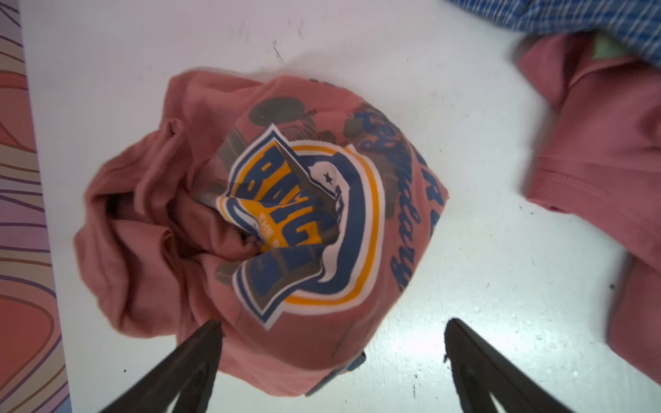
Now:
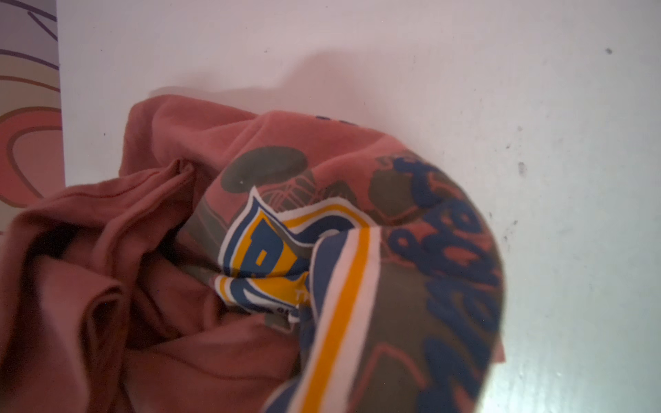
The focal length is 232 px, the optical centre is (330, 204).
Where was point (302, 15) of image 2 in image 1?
out of view
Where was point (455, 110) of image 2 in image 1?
out of view
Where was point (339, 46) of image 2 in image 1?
out of view
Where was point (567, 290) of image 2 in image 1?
[335, 49]
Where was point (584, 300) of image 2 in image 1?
[343, 51]
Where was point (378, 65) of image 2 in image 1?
out of view
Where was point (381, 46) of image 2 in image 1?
out of view
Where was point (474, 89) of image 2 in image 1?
out of view
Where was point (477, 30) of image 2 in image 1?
out of view
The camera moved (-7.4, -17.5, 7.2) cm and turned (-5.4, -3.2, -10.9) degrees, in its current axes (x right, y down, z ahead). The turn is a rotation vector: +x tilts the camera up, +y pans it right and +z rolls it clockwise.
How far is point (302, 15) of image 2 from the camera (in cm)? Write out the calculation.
Match in image 1: out of view, so can't triangulate
Estimated depth ≈ 13.6 cm
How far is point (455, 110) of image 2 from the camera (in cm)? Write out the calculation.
Match in image 1: out of view, so can't triangulate
Estimated depth ≈ 11.7 cm
